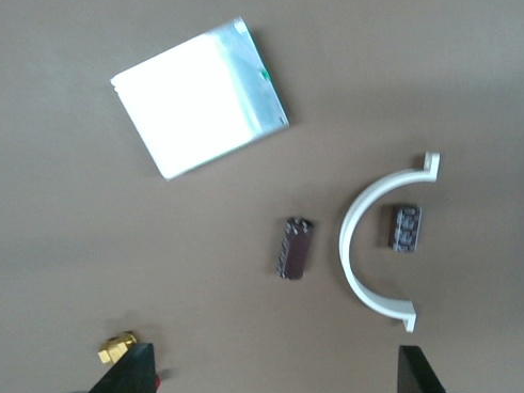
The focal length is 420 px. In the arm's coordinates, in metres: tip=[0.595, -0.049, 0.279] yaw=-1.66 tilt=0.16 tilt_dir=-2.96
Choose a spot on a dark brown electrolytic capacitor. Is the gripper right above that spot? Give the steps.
Dark brown electrolytic capacitor: pixel (297, 229)
Spot straight below the gripper: (280, 205)
Gap right in the picture: about 0.017 m
Gap up in the picture: about -0.020 m
Picture right, in the arm's axes = (cos(yaw), sin(yaw)) = (cos(-1.66), sin(-1.66)) = (-0.089, -0.996)
Picture up, in the arm's axes = (-sin(yaw), cos(yaw)) = (0.996, -0.089)
Move = gap right * picture right + gap up * picture up = 0.017 * (-0.089, -0.996) + (-0.020) * (0.996, -0.089) = (-0.021, -0.015) m
New position = tip + move = (0.595, -0.049) + (-0.021, -0.015) = (0.574, -0.064) m
Distance to move = sqrt((-0.021)^2 + (-0.015)^2) = 0.026 m
Lined up (within 0.02 m)? 0.026 >= 0.02, so no
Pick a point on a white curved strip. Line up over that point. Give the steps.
White curved strip: pixel (399, 309)
Spot straight below the gripper: (280, 205)
Gap right in the picture: about 0.129 m
Gap up in the picture: about -0.119 m
Picture right, in the arm's axes = (cos(yaw), sin(yaw)) = (cos(-1.66), sin(-1.66)) = (-0.089, -0.996)
Picture up, in the arm's axes = (-sin(yaw), cos(yaw)) = (0.996, -0.089)
Move = gap right * picture right + gap up * picture up = 0.129 * (-0.089, -0.996) + (-0.119) * (0.996, -0.089) = (-0.130, -0.118) m
New position = tip + move = (0.595, -0.049) + (-0.130, -0.118) = (0.465, -0.167) m
Distance to move = sqrt((-0.130)^2 + (-0.118)^2) = 0.176 m
Lined up before moving (within 0.02 m)? 0.176 >= 0.02, so no
